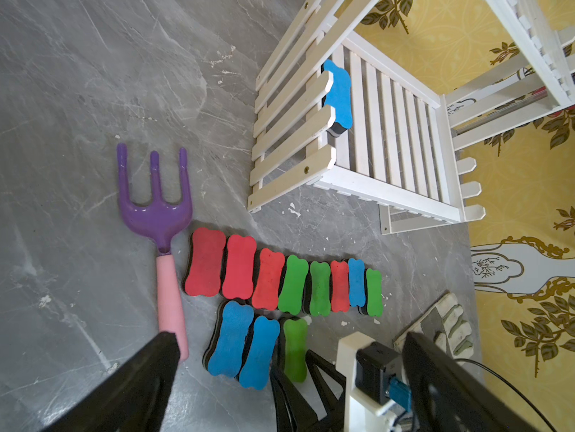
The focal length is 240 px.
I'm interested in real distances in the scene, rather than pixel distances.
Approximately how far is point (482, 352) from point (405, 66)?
0.758m

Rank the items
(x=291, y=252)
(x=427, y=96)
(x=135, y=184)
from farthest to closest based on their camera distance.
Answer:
(x=427, y=96), (x=291, y=252), (x=135, y=184)

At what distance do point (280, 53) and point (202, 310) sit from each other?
32.3 centimetres

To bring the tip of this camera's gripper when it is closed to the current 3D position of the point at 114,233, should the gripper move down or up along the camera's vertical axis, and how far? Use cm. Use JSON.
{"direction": "up", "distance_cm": 3.1}

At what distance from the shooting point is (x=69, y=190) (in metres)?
0.237

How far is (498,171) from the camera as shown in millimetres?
734

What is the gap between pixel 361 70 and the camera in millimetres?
327

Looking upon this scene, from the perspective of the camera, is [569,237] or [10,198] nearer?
[10,198]

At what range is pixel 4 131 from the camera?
0.721 feet

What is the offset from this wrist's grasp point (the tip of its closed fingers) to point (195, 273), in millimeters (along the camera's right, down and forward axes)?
(-103, 12, 174)

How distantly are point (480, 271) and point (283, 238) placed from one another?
685mm

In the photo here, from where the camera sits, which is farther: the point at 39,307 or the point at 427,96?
the point at 427,96

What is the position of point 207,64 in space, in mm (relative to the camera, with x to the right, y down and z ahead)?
(-117, -207, 345)

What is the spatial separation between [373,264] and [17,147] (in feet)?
1.627

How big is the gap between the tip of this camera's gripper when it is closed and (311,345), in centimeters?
29.0

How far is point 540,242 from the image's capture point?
62.3 cm

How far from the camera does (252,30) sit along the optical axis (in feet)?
1.321

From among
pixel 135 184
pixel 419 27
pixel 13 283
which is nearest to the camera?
pixel 13 283

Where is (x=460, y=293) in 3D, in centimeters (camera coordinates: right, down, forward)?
(43.1, 18.0, 60.4)

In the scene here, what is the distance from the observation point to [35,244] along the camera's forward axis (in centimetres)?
21.7

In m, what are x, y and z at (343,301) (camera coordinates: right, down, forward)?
(0.087, 0.123, 0.375)

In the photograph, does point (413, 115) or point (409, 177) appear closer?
point (409, 177)

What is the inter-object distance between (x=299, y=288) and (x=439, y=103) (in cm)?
37.5

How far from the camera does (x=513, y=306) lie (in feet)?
2.088

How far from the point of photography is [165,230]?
269mm

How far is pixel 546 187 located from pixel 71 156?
3.249 feet

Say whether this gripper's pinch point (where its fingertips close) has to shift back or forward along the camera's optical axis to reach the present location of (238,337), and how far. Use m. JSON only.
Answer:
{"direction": "forward", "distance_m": 0.186}
